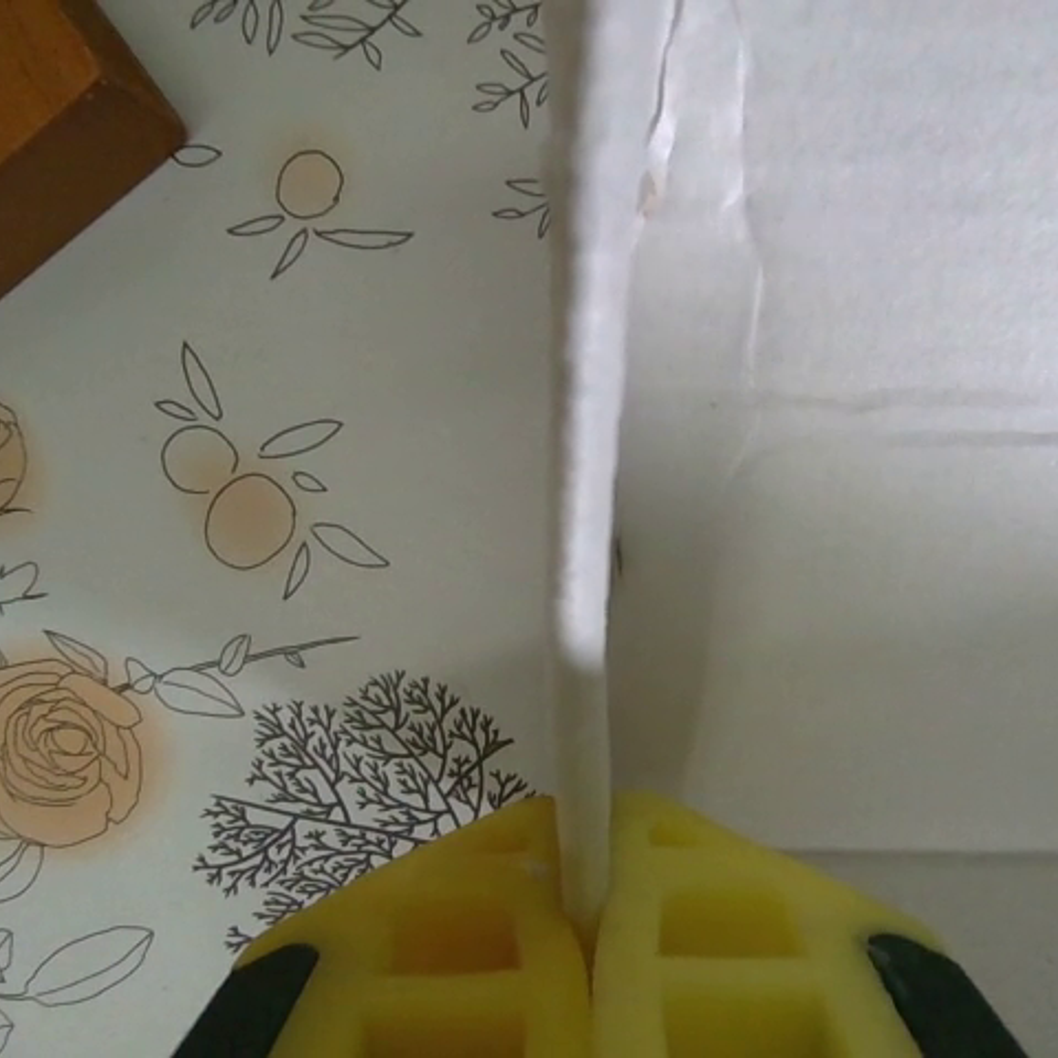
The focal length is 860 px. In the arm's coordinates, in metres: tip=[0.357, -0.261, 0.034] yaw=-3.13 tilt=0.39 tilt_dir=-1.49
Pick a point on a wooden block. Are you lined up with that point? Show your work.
Wooden block: pixel (18, 120)
Spot straight below the gripper: (595, 796)
Error right in the image ≈ -0.058 m
Error up in the image ≈ 0.079 m
Image right, in the arm's axes = (cos(yaw), sin(yaw)) = (cos(-3.13), sin(-3.13)) = (-1.000, -0.012)
Image up, in the arm's axes = (-sin(yaw), cos(yaw)) = (0.012, -1.000)
Move = error right × image right + error up × image up = -0.058 × (-1.000, -0.012) + 0.079 × (0.012, -1.000) = (0.059, -0.078) m
New position = tip + move = (0.357, -0.261) + (0.059, -0.078) = (0.416, -0.339) m
Distance to move = √(0.059² + (-0.078)²) = 0.098 m
Lined up (within 0.02 m)? 0.098 ≥ 0.02, so no
